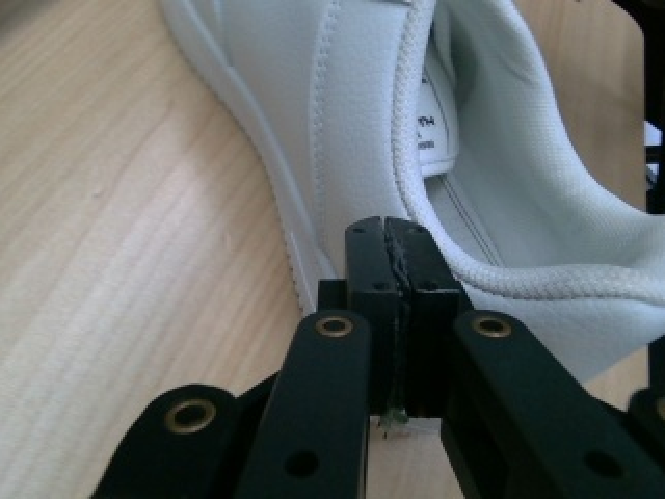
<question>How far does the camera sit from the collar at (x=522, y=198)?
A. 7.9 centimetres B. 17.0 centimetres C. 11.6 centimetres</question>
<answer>B. 17.0 centimetres</answer>
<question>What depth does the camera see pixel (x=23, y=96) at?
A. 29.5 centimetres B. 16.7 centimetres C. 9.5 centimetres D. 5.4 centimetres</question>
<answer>B. 16.7 centimetres</answer>
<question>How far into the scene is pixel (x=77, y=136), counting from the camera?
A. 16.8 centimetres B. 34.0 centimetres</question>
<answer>A. 16.8 centimetres</answer>
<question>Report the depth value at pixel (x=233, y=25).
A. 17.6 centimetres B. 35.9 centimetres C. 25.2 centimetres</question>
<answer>A. 17.6 centimetres</answer>
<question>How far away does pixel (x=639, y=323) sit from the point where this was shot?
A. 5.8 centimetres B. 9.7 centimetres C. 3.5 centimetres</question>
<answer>B. 9.7 centimetres</answer>
